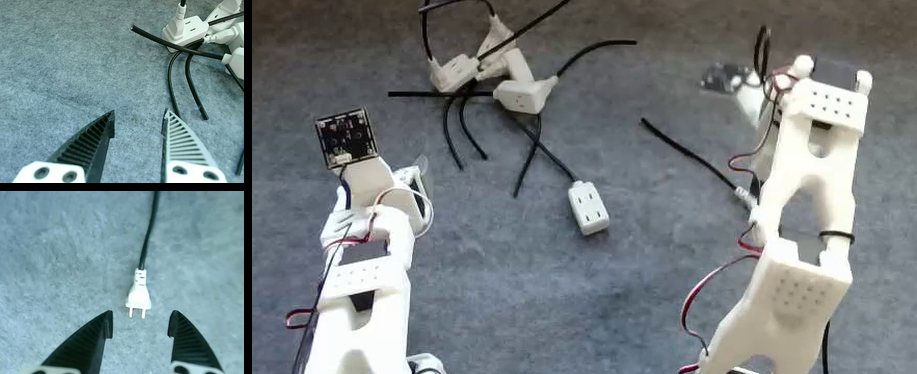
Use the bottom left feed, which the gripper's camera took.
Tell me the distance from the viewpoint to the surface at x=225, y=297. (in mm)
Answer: 171 mm
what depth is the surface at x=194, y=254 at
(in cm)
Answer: 15.5 cm
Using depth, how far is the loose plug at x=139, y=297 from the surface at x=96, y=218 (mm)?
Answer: 82 mm
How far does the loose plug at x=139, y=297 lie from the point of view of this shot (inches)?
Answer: 6.7 in
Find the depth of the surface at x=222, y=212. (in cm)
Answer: 14.0 cm
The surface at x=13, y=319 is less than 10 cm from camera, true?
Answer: no
